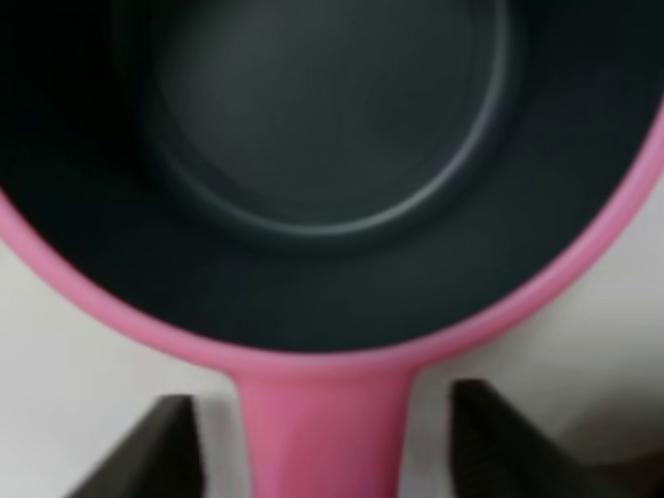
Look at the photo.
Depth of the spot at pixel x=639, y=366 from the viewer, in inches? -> approx. 5.0 in
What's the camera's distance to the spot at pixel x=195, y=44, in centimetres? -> approx. 11.7 cm
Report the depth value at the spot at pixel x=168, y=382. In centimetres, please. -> approx. 12.4 cm
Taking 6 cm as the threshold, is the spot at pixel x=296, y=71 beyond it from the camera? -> yes
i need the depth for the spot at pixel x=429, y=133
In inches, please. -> approx. 4.6 in
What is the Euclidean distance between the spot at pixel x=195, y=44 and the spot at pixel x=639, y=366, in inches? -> approx. 4.2 in
